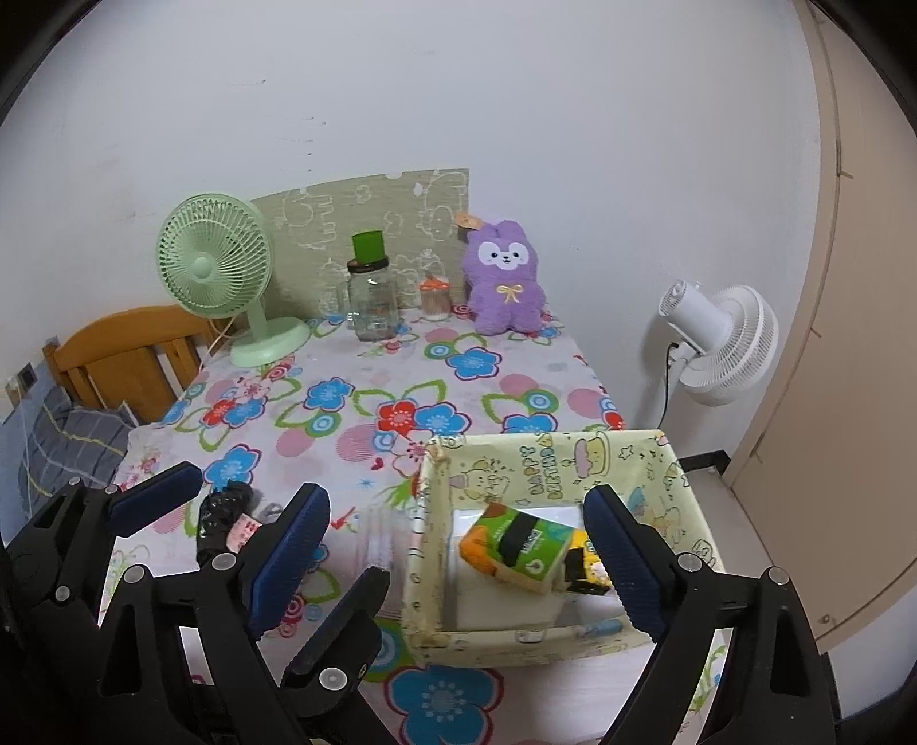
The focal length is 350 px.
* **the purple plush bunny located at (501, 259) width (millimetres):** 118
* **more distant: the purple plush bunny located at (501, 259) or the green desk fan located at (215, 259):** purple plush bunny
